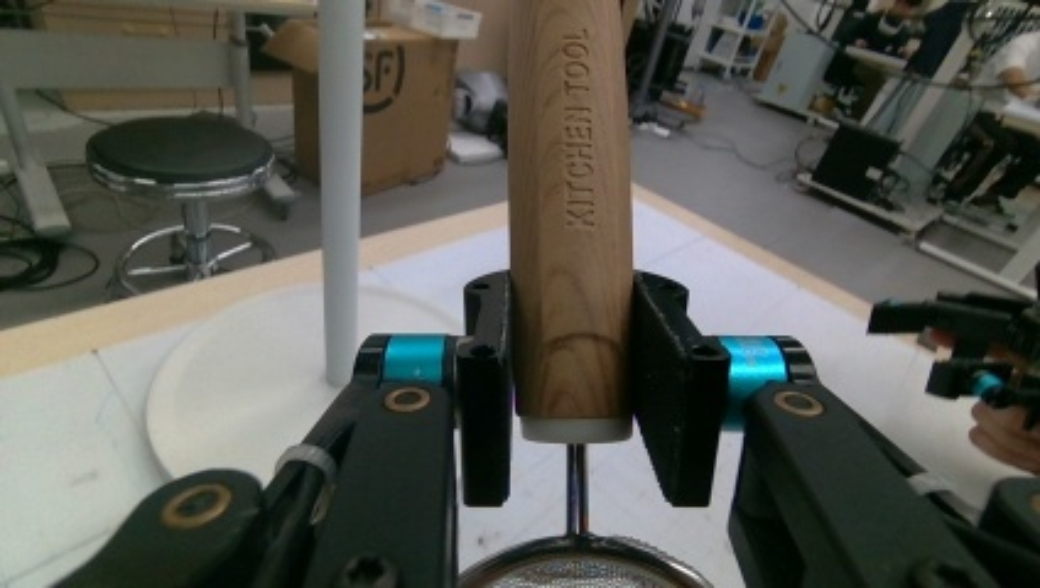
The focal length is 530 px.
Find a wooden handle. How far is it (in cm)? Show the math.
Pixel: (567, 101)
Opposite edges: (512, 222), (630, 219)
Apparent size = sqrt((630 - 512)^2 + (222 - 219)^2) = 118 px
True size: about 2.0 cm
Depth = focal length * true size / apparent size = 530 * 2.0 / 118 = 9.0 cm
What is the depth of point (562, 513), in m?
0.306
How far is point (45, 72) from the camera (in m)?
1.439
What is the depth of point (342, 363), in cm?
32.6
